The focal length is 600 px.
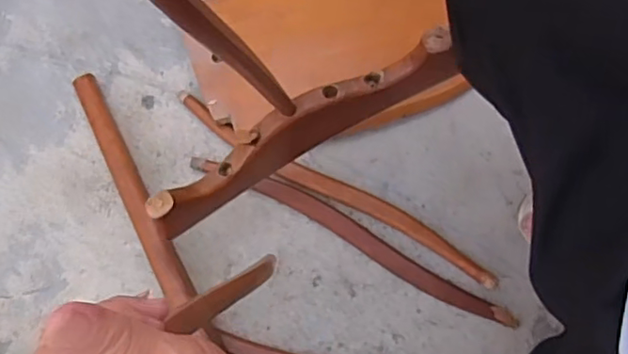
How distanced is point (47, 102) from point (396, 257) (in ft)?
1.78

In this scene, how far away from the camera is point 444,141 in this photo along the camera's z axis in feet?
2.71

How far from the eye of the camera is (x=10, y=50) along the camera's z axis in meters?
0.89

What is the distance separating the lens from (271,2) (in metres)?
0.86

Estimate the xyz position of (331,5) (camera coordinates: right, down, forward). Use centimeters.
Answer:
(2.5, -25.0, 87.1)

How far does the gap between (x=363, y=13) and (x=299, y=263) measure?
0.37 m

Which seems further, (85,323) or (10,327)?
(10,327)

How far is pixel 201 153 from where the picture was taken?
2.744 feet

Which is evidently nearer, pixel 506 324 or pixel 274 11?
pixel 506 324

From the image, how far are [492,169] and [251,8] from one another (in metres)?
0.41

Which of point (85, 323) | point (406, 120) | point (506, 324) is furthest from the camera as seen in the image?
point (406, 120)

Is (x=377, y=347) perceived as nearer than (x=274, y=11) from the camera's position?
Yes

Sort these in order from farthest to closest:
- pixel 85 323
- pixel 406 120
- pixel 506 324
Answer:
pixel 406 120, pixel 506 324, pixel 85 323

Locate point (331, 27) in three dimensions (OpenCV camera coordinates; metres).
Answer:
(0.025, -0.215, 0.862)

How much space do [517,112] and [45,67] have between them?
27.19 inches

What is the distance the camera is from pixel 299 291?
0.78 m

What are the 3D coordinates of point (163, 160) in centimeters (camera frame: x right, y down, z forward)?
(-21.0, -2.3, 83.1)

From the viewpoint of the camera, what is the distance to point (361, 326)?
76.0cm

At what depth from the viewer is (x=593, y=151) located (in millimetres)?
459

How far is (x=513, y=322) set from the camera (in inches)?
29.37

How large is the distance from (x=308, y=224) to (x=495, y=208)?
250mm

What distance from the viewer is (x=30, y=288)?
2.592 feet

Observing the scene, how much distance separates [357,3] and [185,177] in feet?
1.16
